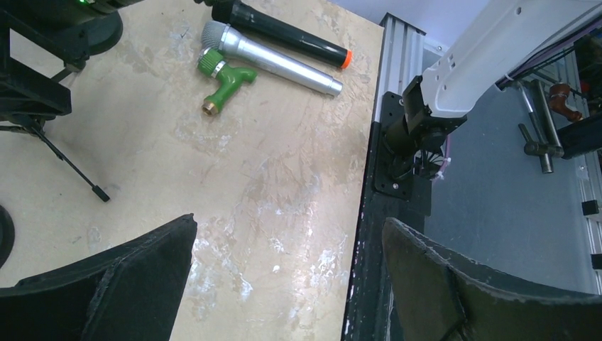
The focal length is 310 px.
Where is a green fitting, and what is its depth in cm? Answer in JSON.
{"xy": [214, 67], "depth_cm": 44.5}
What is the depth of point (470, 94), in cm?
35.9
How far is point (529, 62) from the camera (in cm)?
62.8
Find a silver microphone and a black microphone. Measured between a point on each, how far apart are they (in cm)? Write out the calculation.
Silver microphone: pixel (222, 38), depth ≈ 44.7 cm
Black microphone: pixel (329, 55), depth ≈ 53.1 cm
Gap in the image plane ≈ 16.3 cm
Depth gap = 53.1 - 44.7 = 8.4 cm
Total distance = √(gap in the image plane² + depth gap²) = √(16.3² + 8.4²) = 18.3 cm
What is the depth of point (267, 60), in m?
0.48
